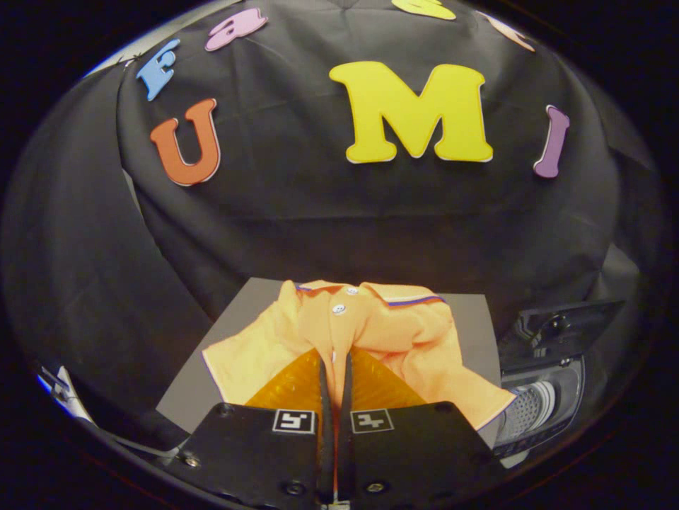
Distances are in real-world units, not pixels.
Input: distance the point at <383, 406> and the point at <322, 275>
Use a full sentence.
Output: The real-world distance between the point at <383, 406> and the point at <322, 275> is approximately 692 mm.
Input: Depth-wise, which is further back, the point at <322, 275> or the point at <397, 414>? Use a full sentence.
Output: Measured from the camera, the farther of the point at <322, 275> and the point at <397, 414> is the point at <322, 275>.
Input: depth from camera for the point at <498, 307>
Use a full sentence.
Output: The estimated depth of the point at <498, 307> from the camera is 734 mm.
